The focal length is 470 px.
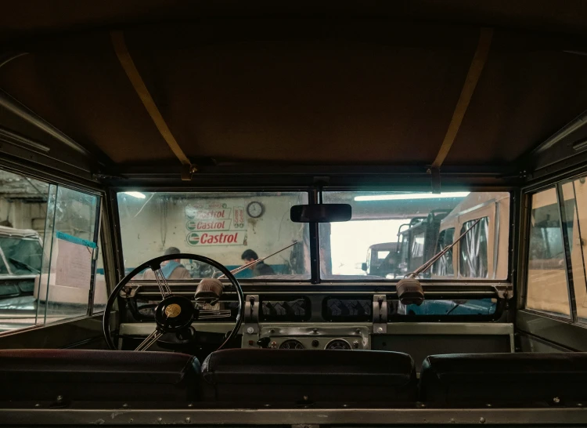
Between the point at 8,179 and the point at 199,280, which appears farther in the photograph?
the point at 199,280

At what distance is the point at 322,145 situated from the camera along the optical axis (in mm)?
2967

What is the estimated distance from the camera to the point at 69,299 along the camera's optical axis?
10.5ft

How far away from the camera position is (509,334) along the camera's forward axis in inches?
133

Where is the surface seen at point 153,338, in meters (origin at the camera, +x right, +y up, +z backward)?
(-0.81, -0.72, -2.73)

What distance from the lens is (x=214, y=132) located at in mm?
2828

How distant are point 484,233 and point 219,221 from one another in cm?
198

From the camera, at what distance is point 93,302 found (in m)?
3.45

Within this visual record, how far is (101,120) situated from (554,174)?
9.03 ft

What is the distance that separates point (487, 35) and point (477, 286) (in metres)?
2.09

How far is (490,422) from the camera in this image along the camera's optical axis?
1556 millimetres

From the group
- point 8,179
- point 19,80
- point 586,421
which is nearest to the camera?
point 586,421

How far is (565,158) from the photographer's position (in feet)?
9.18

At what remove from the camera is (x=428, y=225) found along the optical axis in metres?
3.48

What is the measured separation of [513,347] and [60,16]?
3.39 metres

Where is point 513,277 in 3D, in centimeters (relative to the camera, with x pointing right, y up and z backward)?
(162, -46, -346)

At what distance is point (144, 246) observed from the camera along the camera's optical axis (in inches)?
142

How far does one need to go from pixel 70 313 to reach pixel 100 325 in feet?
1.13

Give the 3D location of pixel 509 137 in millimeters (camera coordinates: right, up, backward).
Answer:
(1315, 464, -2865)

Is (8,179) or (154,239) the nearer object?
(8,179)

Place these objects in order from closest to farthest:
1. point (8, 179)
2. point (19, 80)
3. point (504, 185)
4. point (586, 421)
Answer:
point (586, 421) → point (19, 80) → point (8, 179) → point (504, 185)

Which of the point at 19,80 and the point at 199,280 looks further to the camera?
the point at 199,280

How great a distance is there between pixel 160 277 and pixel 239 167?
1102mm
